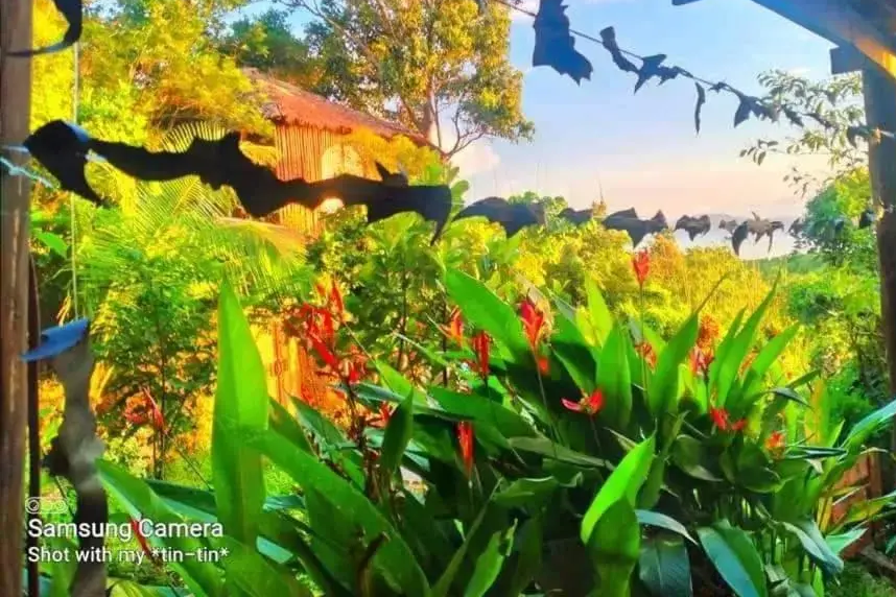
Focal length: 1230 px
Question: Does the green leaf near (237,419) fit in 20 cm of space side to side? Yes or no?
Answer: yes

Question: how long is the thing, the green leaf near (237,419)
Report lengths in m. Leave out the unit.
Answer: 0.500

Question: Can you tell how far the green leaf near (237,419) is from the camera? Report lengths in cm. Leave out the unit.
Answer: 235.2

